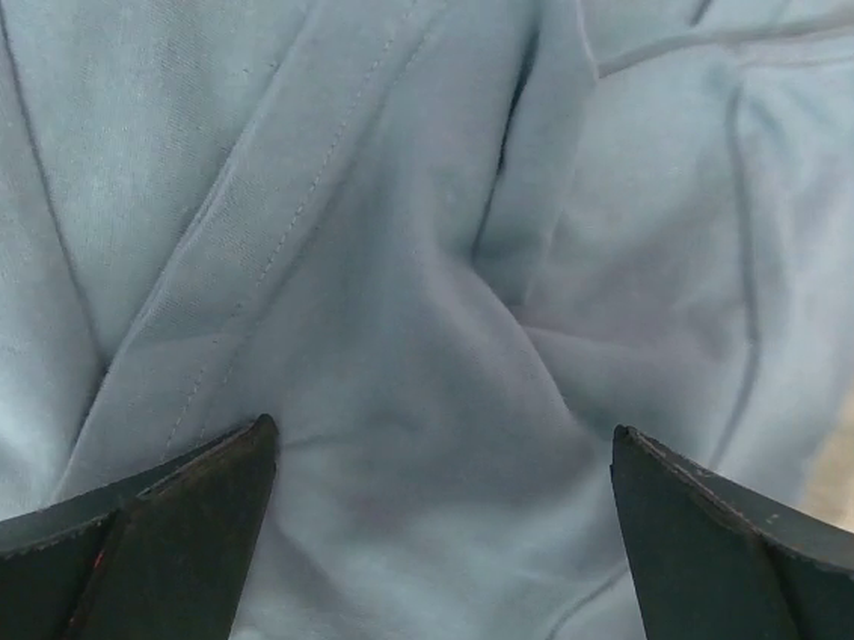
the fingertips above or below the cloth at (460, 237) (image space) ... Below
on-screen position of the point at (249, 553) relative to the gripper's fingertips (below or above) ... Below
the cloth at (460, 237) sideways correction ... Right by 0.5 cm
